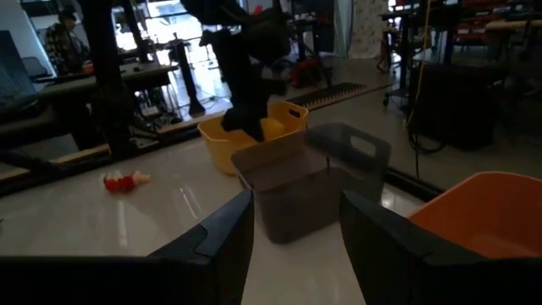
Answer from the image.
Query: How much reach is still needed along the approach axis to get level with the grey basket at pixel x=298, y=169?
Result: 337 mm.
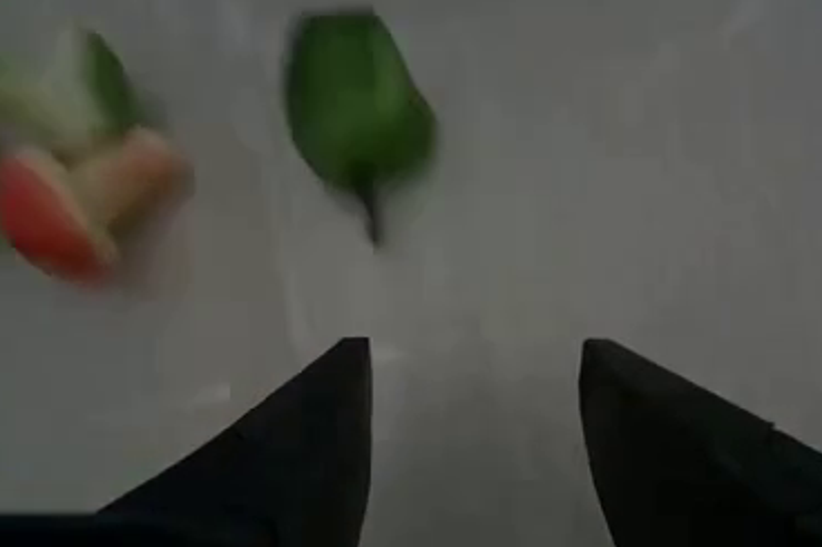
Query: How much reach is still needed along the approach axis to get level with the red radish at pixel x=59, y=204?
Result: 34 mm.
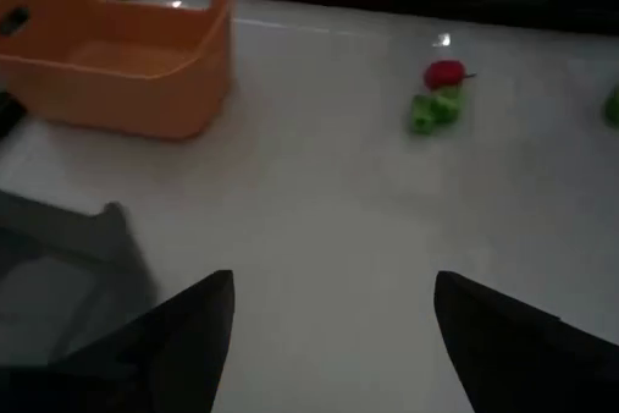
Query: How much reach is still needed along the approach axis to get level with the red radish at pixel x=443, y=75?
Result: 307 mm.
